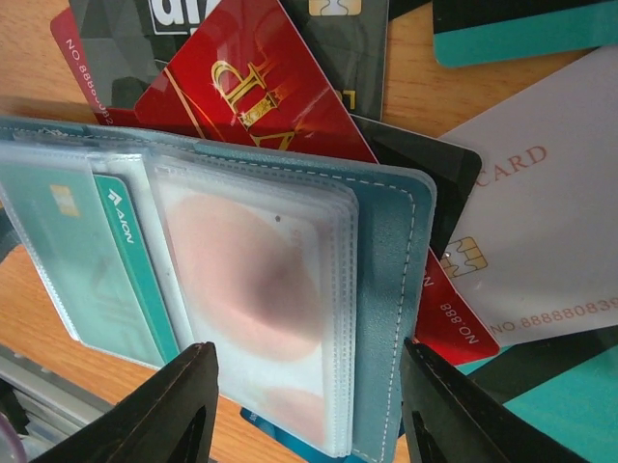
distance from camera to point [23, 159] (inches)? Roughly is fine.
~5 inches
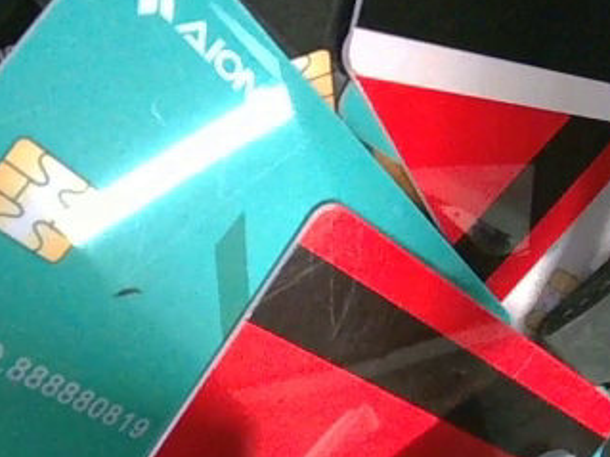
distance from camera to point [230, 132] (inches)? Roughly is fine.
~3 inches
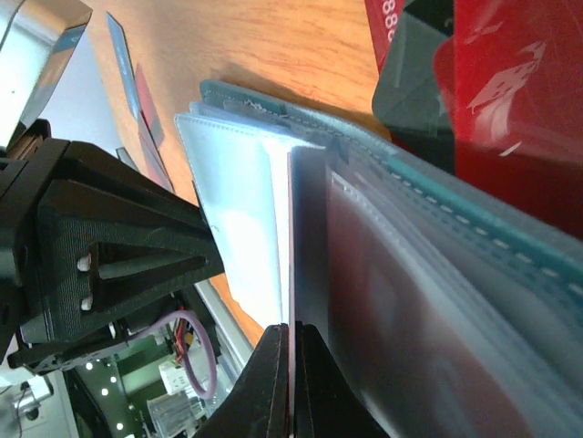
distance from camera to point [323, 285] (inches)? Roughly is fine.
~4 inches
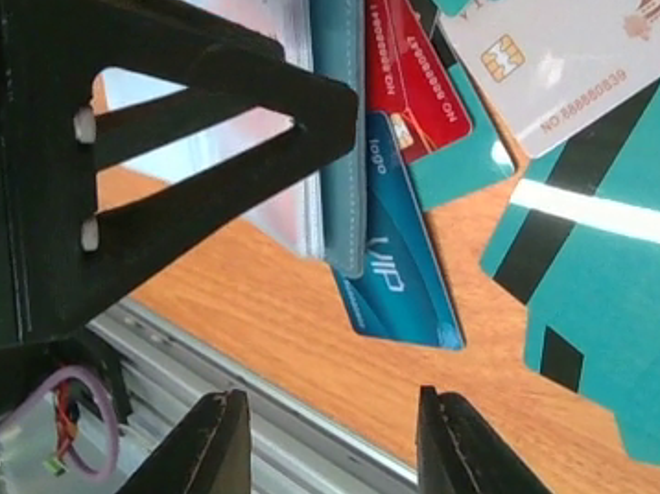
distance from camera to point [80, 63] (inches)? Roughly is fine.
~5 inches
